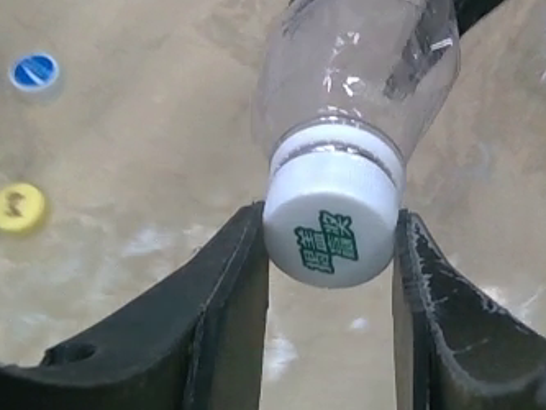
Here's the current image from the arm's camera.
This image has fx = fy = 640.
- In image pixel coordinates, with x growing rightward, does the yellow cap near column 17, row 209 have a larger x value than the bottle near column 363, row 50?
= no
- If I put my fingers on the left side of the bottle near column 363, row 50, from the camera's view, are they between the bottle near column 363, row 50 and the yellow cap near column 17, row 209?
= yes
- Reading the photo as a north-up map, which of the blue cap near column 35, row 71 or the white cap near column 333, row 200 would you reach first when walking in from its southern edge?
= the white cap
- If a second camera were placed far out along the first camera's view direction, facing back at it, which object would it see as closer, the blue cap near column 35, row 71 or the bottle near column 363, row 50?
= the blue cap
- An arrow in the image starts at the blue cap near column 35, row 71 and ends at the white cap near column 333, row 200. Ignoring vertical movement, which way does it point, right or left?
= right
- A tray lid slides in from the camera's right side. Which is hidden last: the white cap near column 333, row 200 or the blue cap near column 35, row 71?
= the blue cap
